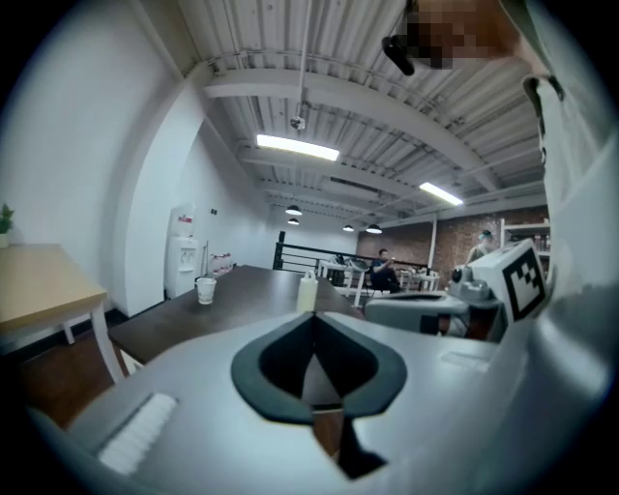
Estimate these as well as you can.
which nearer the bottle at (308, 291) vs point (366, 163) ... The bottle at (308, 291)
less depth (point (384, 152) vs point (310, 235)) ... Point (384, 152)
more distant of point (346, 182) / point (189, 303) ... Point (346, 182)
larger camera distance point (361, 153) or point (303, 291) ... Point (361, 153)
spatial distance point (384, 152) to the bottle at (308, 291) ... 2.80 metres
